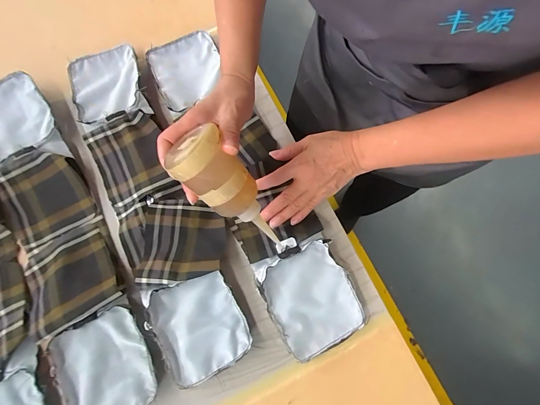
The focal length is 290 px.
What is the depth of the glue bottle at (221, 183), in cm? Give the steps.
Opposite edges: (197, 126), (278, 244)
Actual span ≈ 16.1 cm
Apparent span = √((278 − 197)² + (244 − 126)²) = 143 px
Distance = focal length × actual span / apparent span = 290 × 16.1 / 143 = 32.7 cm
